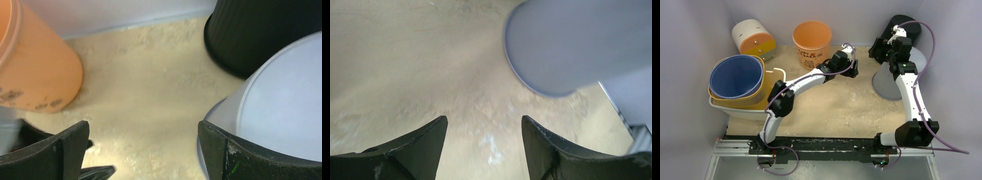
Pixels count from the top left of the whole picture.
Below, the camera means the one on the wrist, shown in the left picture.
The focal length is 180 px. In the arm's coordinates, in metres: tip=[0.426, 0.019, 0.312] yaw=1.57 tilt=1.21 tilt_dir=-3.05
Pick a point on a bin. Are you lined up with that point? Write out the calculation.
Bin: pixel (285, 110)
Going straight down, the gripper lands at: (176, 147)
Error right in the picture ≈ 0.117 m
Error up in the picture ≈ 0.011 m
Picture right, in the arm's axes = (cos(yaw), sin(yaw)) = (cos(1.57), sin(1.57)) = (0.001, 1.000)
Picture up, in the arm's axes = (-sin(yaw), cos(yaw)) = (-1.000, 0.001)
Move = error right · picture right + error up · picture up = 0.117 · (0.001, 1.000) + 0.011 · (-1.000, 0.001) = (-0.011, 0.117) m
New position = tip + move = (0.426, 0.019) + (-0.011, 0.117) = (0.415, 0.136) m
Distance to move = √((-0.011)² + 0.117²) = 0.118 m
Lined up (within 0.02 m)? 0.118 ≥ 0.02, so no
